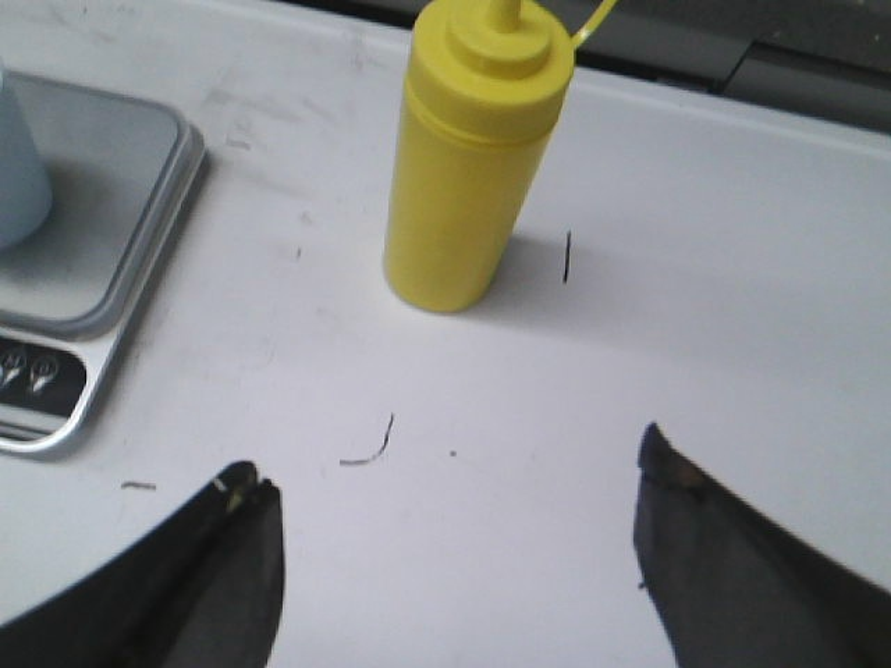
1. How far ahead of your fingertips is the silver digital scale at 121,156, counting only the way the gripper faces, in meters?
0.26 m.
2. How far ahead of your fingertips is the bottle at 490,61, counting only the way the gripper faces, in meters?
0.15 m.
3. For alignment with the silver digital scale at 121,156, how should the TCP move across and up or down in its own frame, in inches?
Left by 7 in and up by 1 in.
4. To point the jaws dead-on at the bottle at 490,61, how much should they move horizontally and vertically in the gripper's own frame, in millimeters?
Right by 13 mm and up by 70 mm.
